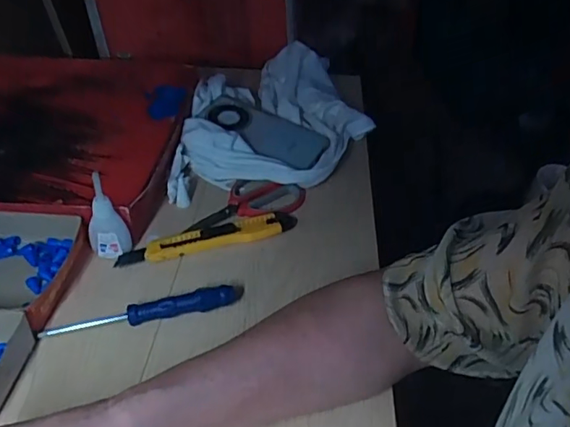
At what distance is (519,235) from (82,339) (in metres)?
0.34

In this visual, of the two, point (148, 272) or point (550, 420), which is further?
point (148, 272)

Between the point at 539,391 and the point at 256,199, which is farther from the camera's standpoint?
the point at 256,199

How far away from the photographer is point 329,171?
623mm

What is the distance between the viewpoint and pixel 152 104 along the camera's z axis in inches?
28.93

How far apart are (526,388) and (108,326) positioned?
322 mm

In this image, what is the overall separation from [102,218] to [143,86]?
321mm

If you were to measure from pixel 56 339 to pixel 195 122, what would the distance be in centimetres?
29.5

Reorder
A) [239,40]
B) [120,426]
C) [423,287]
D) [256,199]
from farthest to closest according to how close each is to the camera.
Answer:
[239,40] > [256,199] > [423,287] > [120,426]

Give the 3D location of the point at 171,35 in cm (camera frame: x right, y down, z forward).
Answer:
(-21.2, -33.5, 99.0)

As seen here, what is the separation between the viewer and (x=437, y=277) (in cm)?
34.8

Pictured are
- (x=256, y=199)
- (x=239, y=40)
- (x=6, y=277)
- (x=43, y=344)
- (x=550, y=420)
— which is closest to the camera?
(x=550, y=420)

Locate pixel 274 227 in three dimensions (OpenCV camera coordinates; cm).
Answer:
(-1.0, 1.5, 54.1)

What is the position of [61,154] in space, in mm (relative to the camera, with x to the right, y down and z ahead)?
(-256, -68, 622)

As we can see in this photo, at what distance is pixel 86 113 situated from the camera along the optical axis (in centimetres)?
69.0

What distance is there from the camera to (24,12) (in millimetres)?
813

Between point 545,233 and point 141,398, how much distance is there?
0.24 meters

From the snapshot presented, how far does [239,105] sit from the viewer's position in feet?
2.23

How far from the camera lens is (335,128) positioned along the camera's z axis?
2.213 ft

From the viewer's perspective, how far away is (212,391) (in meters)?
0.31

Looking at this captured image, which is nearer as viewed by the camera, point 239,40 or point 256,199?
point 256,199

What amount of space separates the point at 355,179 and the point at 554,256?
1.658 ft

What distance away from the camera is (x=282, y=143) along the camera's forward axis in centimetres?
64.3
